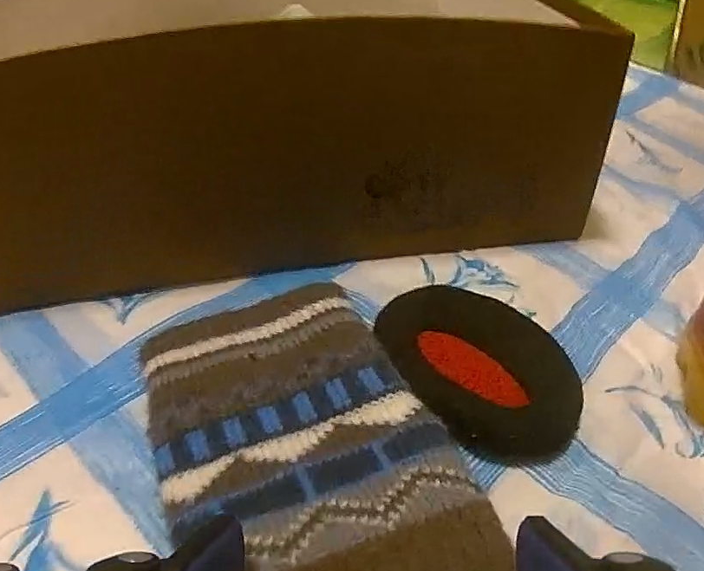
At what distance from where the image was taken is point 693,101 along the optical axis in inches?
20.70

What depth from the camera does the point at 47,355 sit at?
0.824 feet

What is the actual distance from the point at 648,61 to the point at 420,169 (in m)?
0.459

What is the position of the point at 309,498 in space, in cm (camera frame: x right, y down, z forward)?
(-1.3, 6.1, 18.0)

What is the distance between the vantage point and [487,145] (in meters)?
0.280

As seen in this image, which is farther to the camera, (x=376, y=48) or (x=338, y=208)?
(x=338, y=208)

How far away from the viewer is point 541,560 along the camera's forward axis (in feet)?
0.375

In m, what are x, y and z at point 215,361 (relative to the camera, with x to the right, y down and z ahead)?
(-0.049, 0.027, 0.228)

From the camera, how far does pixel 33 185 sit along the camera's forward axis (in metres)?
0.237

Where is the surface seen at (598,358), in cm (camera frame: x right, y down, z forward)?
(10.4, 2.9, 25.9)

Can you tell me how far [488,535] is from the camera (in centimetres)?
17.0

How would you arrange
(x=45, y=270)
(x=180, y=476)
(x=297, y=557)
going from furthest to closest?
(x=45, y=270)
(x=180, y=476)
(x=297, y=557)

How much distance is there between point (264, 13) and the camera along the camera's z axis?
44.5 centimetres

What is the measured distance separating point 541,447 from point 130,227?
7.32 inches

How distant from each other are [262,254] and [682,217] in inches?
9.90

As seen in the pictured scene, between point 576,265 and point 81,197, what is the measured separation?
0.232 m

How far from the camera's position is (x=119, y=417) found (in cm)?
22.7

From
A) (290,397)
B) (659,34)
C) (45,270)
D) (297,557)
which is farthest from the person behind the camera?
(659,34)

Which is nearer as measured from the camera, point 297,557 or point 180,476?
point 297,557

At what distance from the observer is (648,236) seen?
0.336 m

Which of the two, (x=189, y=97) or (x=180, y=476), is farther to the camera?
(x=189, y=97)

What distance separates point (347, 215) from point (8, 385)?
0.163m

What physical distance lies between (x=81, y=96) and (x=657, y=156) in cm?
37.5
